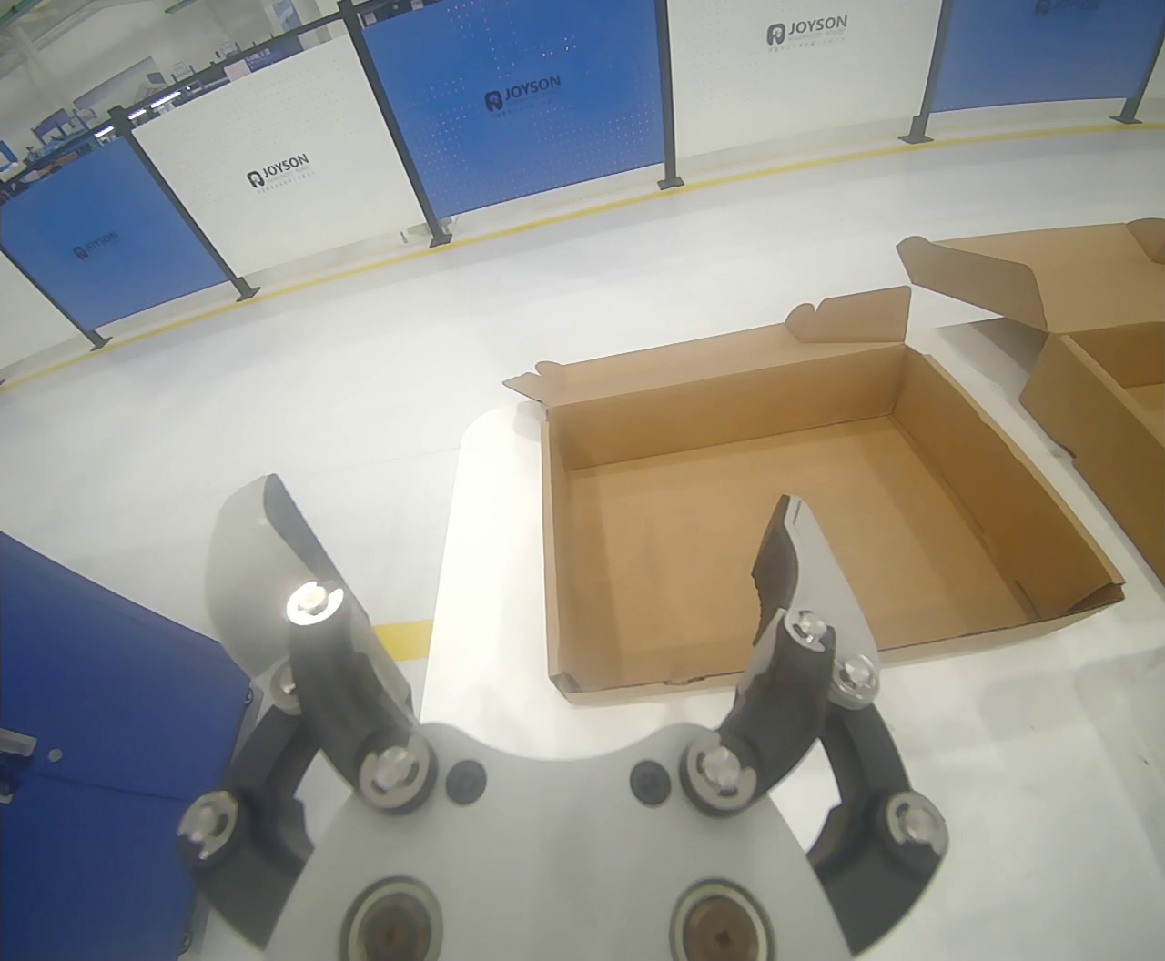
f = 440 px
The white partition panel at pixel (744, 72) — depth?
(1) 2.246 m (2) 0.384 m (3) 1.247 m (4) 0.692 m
1
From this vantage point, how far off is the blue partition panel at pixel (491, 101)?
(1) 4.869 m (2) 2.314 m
2
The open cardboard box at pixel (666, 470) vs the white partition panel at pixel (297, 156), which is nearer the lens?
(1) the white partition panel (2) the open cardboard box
2
